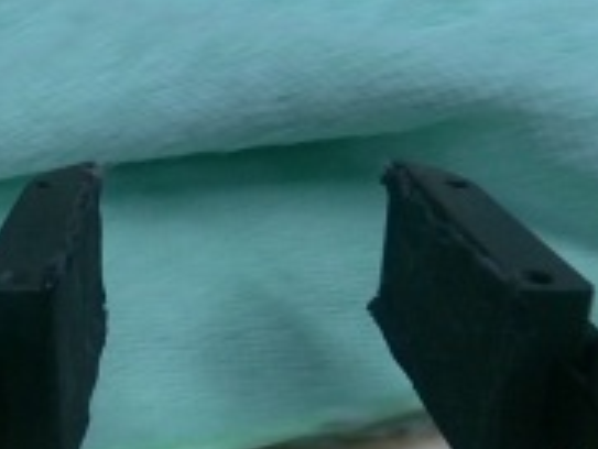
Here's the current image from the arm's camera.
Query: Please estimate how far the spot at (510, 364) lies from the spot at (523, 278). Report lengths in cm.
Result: 0.9 centimeters
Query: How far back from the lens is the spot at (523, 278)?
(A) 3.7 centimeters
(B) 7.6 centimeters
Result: (B) 7.6 centimeters
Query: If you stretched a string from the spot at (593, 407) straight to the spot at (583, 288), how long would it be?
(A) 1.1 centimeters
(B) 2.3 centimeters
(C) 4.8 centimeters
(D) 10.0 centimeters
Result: (A) 1.1 centimeters
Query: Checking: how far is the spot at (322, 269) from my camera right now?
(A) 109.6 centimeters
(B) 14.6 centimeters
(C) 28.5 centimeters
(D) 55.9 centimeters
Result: (B) 14.6 centimeters
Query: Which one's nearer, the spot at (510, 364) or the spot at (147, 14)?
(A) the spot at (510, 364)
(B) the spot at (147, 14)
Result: (A) the spot at (510, 364)
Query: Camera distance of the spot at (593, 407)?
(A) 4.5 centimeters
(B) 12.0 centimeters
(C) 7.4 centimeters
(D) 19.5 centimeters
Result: (C) 7.4 centimeters
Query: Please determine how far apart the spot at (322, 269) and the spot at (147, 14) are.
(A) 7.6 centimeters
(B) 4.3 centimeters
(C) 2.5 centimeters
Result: (A) 7.6 centimeters
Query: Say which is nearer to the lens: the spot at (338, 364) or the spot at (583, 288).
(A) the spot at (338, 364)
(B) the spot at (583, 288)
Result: (B) the spot at (583, 288)
